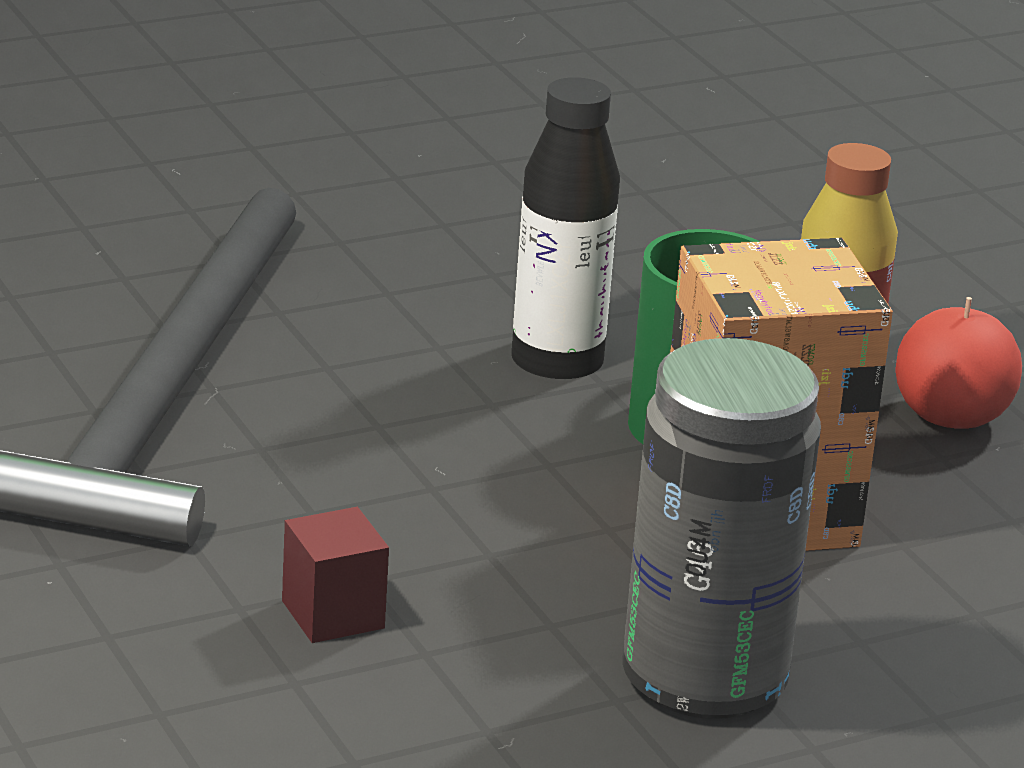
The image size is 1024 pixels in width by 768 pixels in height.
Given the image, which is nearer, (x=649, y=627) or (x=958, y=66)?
(x=649, y=627)

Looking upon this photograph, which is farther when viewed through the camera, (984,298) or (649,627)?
(984,298)

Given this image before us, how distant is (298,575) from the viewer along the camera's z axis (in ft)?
4.561

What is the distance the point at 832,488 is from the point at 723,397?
0.182 m

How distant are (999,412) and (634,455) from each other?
0.583 ft

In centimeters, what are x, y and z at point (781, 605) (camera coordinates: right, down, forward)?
(11.0, 9.0, 133.7)

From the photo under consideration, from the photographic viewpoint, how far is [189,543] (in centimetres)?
144.2

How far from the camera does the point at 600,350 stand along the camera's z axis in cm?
160.6

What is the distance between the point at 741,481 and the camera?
4.251 feet

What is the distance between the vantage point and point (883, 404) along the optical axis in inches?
62.94

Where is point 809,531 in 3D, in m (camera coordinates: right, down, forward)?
(0.133, 0.066, 1.471)

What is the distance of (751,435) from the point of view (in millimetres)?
1289

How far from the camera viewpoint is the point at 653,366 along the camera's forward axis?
1.528 m

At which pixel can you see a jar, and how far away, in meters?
(721, 527), 1.306 meters

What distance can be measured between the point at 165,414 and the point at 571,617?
24.4 centimetres

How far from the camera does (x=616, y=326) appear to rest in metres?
1.650

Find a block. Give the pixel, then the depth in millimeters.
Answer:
(335, 574), 1376 millimeters

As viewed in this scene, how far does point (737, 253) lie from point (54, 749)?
37.9 centimetres

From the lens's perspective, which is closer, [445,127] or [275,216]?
[275,216]
